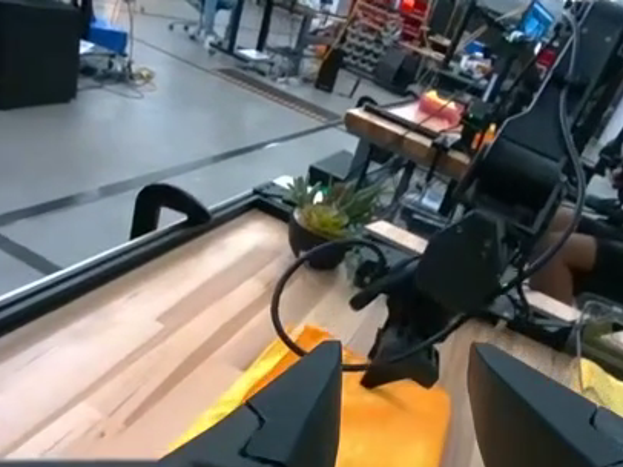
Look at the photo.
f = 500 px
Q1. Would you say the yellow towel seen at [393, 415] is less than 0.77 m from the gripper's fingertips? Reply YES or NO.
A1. YES.

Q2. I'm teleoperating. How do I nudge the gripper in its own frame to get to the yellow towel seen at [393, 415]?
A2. 0.013 m right; 0.236 m down; 0.318 m forward.

